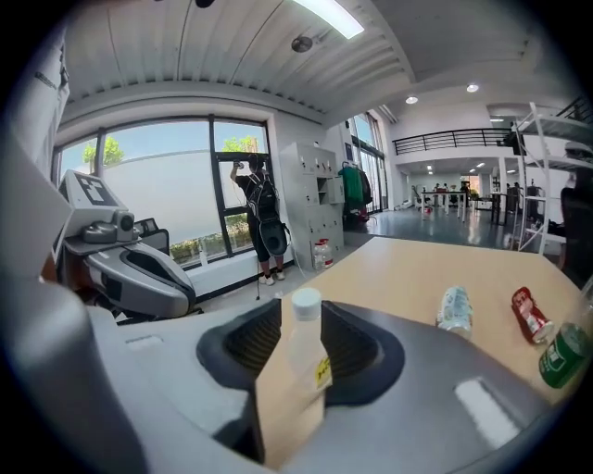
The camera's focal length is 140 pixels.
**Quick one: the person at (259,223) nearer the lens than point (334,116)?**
Yes.

